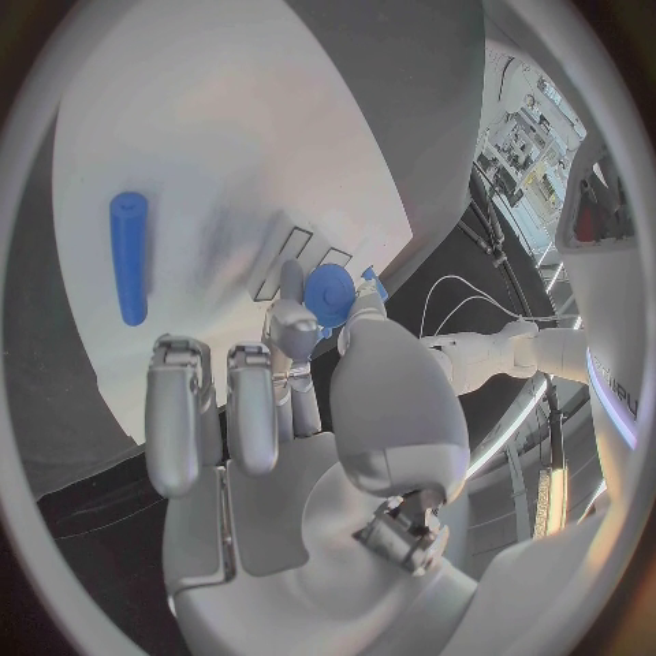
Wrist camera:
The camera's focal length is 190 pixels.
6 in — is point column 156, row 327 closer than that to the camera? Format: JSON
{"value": true}
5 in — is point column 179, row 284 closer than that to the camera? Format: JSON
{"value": true}
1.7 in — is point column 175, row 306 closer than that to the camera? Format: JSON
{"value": false}
